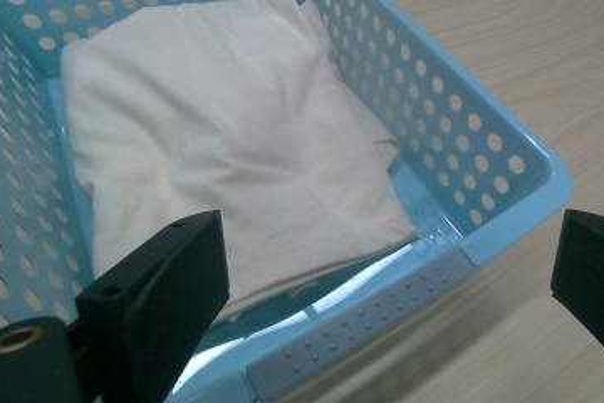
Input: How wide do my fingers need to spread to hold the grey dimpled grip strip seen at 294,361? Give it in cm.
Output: 1.0 cm.
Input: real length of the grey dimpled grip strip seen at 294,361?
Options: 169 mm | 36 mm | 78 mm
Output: 78 mm
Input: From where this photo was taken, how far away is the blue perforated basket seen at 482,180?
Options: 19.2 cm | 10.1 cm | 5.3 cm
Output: 19.2 cm
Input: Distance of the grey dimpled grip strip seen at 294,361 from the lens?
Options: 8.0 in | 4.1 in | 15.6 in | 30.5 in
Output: 4.1 in
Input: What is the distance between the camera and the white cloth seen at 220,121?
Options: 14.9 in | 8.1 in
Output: 8.1 in
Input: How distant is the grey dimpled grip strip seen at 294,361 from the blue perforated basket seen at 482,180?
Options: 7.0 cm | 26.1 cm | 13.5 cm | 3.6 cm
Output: 13.5 cm
